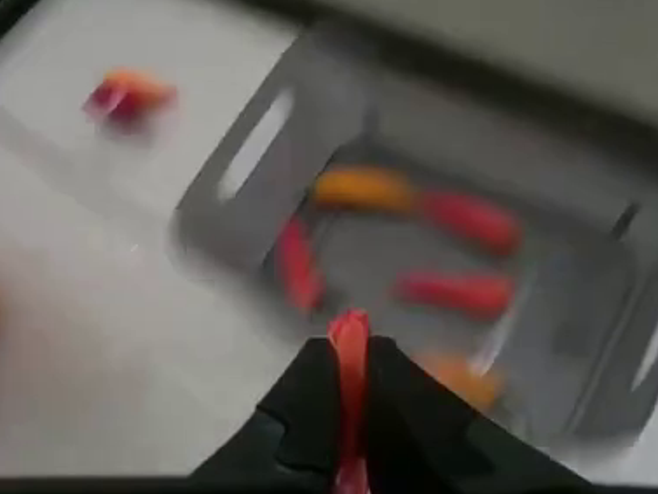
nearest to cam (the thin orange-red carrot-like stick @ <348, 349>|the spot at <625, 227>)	the thin orange-red carrot-like stick @ <348, 349>
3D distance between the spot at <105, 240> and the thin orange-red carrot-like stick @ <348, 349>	28cm
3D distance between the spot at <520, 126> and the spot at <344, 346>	25cm
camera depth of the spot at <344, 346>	10cm
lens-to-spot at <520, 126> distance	31cm
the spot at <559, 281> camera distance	28cm
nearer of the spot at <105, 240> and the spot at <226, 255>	the spot at <226, 255>
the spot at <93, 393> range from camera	30cm
